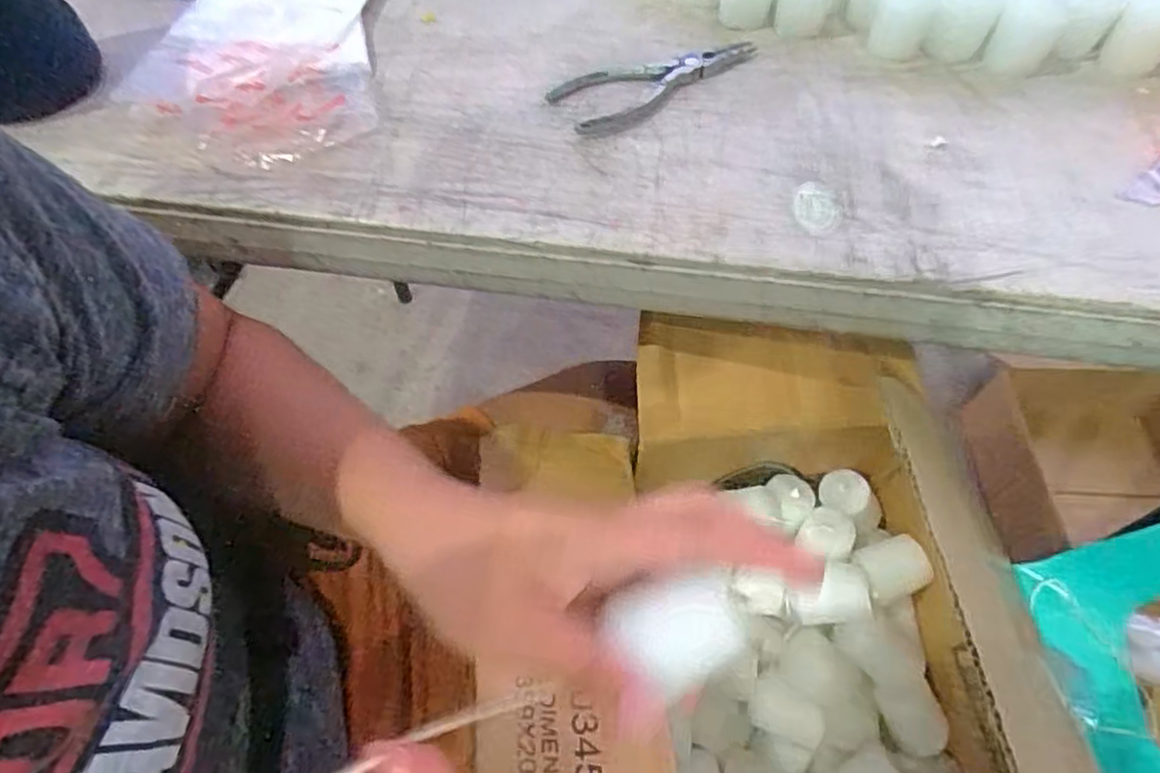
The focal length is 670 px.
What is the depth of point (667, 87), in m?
0.421
